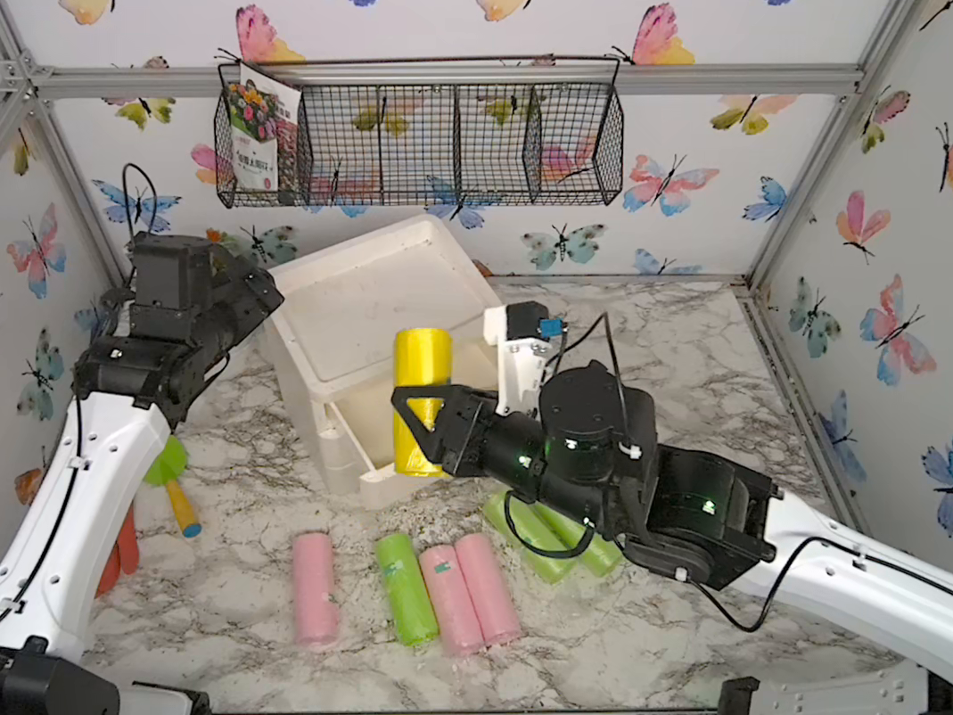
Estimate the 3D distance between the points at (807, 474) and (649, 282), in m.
0.42
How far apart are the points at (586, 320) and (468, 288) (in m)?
0.37
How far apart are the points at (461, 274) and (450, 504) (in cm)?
32.5
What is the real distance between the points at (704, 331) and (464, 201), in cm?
47.4
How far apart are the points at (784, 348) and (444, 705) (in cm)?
85.5
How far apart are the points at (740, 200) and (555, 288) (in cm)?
33.9
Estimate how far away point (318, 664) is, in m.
0.82
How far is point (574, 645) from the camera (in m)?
0.83
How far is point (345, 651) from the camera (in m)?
0.83
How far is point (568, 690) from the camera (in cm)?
80.5
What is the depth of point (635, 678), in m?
0.81
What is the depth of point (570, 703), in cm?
79.4
